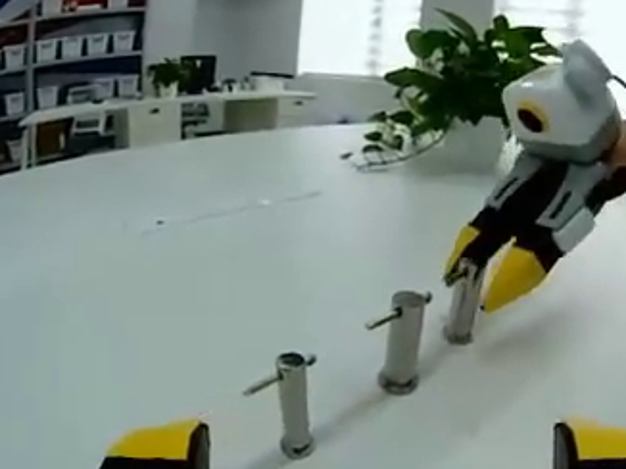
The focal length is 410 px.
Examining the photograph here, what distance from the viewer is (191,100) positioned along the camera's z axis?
2.983 meters

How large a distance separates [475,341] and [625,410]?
0.424ft

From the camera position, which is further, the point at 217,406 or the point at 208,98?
the point at 208,98

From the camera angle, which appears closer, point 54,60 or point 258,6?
point 54,60

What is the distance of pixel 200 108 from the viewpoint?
14.051ft

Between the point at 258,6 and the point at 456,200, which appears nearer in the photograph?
the point at 456,200

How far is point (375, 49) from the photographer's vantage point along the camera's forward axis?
130.48 inches

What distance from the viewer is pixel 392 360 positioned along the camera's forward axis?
0.235 m

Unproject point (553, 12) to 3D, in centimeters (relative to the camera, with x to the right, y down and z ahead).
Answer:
(142.2, -140.8, 191.1)

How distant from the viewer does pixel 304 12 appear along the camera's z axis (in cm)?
403.9

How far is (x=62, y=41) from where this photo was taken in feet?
12.501

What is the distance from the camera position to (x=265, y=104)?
341.2cm

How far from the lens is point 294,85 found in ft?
13.989

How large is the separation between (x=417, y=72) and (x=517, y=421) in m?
0.741

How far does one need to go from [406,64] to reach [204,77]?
70.95 inches

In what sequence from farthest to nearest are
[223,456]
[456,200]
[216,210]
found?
[456,200]
[216,210]
[223,456]

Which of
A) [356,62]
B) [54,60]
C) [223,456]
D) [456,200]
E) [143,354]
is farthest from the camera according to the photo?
[54,60]

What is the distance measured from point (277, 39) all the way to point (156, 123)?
240.5 centimetres

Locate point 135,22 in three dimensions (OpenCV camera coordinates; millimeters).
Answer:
(-2328, -2643, 4278)

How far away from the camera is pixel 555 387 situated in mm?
230

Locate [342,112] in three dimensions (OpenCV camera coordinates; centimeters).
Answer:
(26.1, -115.3, 371.9)

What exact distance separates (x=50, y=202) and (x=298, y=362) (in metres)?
0.603

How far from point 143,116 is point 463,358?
2.921 metres
